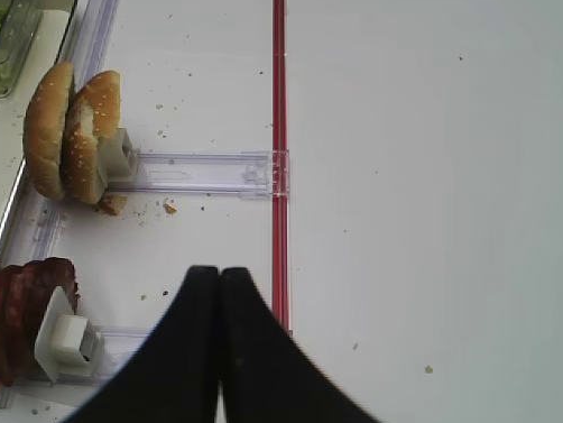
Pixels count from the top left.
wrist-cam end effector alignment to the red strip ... 4 cm right, 14 cm down.
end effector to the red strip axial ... 18 cm.
